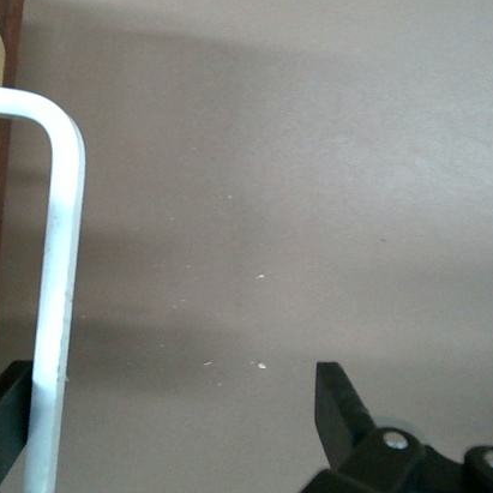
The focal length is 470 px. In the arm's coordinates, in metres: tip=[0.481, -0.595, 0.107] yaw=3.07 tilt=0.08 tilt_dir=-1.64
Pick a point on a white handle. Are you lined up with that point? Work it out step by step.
White handle: at (58, 277)
Where the gripper would land: (191, 310)
Gap right in the image ≈ -0.031 m
Gap up in the image ≈ 0.044 m
Image right, in the arm's axes = (cos(yaw), sin(yaw)) = (cos(3.07), sin(3.07)) = (-0.997, 0.072)
Image up, in the arm's axes = (-sin(yaw), cos(yaw)) = (-0.072, -0.997)
Move = gap right * image right + gap up * image up = -0.031 * (-0.997, 0.072) + 0.044 * (-0.072, -0.997) = (0.028, -0.046) m
Target = tip + move = (0.481, -0.595) + (0.028, -0.046) = (0.509, -0.641) m
Distance to move = sqrt(0.028^2 + (-0.046)^2) = 0.054 m
Lined up (within 0.02 m)? 0.054 >= 0.02, so no
